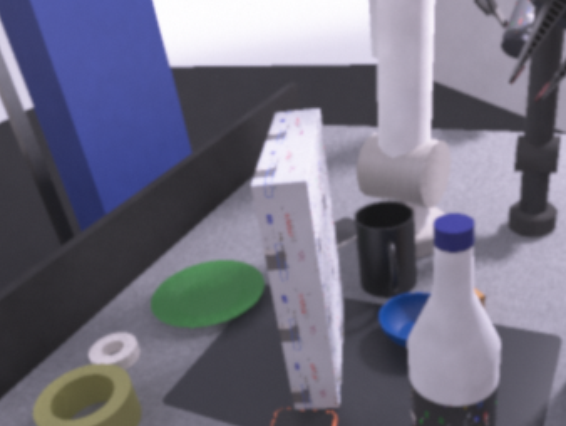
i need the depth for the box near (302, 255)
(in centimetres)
60.0 cm
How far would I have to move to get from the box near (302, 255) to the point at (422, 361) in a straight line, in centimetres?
17.3 cm
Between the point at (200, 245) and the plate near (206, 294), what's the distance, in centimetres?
16.8 cm
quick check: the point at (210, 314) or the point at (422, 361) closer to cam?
the point at (422, 361)
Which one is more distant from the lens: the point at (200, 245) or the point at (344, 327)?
the point at (200, 245)
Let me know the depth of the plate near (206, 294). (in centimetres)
94.6 cm
